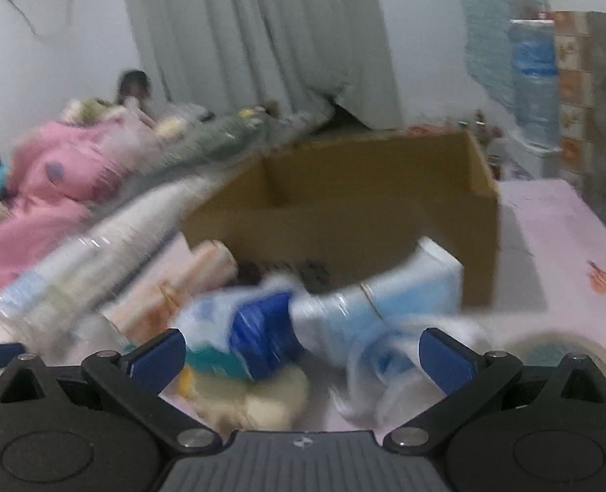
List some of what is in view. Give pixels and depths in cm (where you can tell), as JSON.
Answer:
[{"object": "water bottle", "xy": [533, 80]}, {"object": "blue-white-teal packet", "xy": [251, 335], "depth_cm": 23.2}, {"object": "light blue-white cloth wad", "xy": [399, 306], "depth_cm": 22.4}, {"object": "open cardboard box", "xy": [355, 223], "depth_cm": 29.8}, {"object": "orange-striped cloth roll", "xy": [197, 272], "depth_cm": 31.6}]

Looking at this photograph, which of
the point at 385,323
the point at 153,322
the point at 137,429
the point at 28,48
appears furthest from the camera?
the point at 28,48

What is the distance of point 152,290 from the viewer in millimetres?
306

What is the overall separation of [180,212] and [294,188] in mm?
272

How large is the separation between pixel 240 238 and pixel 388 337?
0.611 ft

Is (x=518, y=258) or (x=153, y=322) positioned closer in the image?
(x=153, y=322)

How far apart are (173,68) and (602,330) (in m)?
3.467

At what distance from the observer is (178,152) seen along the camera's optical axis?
34.21 inches

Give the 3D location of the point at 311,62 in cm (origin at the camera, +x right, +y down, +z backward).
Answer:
(7.2, -153.4, -279.9)

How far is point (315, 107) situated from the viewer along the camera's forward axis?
3.099m

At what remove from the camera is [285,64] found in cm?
282.3

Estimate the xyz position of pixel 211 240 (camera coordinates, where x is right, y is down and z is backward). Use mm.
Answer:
(-92, -5, -361)

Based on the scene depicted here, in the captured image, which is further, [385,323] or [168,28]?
[168,28]

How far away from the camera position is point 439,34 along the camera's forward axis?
2.122 metres

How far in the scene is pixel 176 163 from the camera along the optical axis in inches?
30.10

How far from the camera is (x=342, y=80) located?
2846 millimetres

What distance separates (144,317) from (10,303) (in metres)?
0.239

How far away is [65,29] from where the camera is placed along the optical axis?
2278 mm
